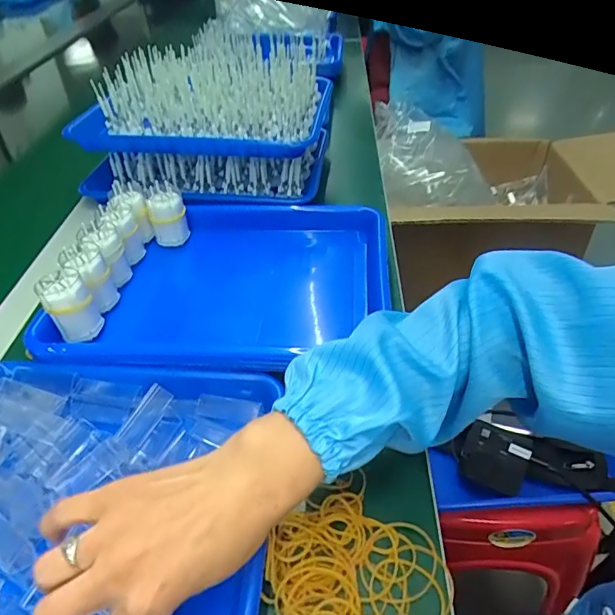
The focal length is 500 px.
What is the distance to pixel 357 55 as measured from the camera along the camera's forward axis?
1.145 m

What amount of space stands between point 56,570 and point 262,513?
10.7cm

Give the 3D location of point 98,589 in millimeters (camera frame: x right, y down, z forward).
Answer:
(-105, 141, 248)

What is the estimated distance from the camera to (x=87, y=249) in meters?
0.485

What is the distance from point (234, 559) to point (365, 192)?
62.1 cm

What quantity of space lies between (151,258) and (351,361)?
37.6 centimetres

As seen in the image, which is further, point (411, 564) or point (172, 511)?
point (411, 564)

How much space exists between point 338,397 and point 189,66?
610mm

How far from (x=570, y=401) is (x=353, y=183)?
22.59 inches

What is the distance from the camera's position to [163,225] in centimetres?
57.8

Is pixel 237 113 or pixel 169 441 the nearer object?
pixel 169 441

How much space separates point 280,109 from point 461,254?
52.7 cm

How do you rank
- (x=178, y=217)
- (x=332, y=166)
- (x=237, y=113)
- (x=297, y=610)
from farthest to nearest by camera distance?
(x=332, y=166) → (x=237, y=113) → (x=178, y=217) → (x=297, y=610)

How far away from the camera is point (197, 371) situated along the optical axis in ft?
1.398

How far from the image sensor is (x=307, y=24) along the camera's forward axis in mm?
1310

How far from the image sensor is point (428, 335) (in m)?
0.316

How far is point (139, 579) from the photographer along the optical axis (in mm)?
247

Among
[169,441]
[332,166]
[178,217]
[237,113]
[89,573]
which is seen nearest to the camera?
[89,573]

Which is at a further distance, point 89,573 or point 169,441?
point 169,441

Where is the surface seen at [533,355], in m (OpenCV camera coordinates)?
(0.130, 0.028, 0.285)

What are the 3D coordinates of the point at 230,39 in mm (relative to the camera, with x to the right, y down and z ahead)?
(-175, -606, 1121)

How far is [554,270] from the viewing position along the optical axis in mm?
315

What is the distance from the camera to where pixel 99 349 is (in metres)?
0.438
